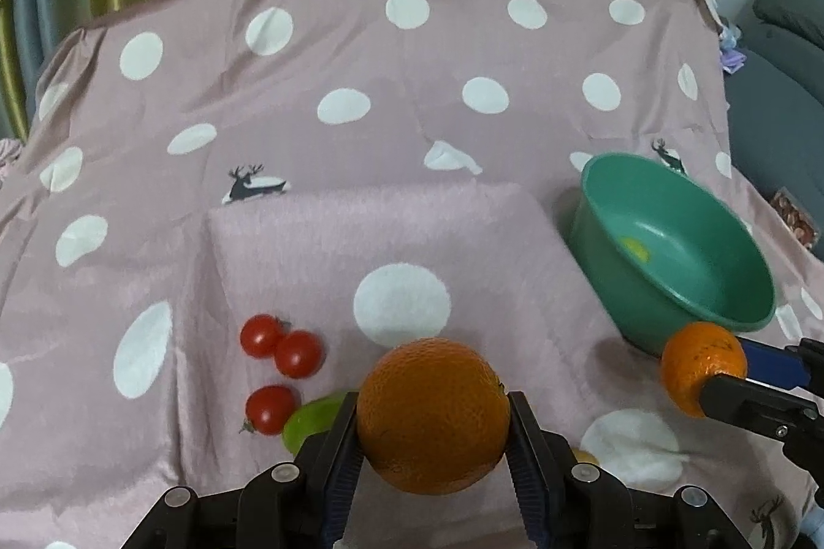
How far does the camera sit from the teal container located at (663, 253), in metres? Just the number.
0.34
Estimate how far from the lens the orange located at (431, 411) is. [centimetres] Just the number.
9
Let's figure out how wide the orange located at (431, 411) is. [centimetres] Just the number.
4
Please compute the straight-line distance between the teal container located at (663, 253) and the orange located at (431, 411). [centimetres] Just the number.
36
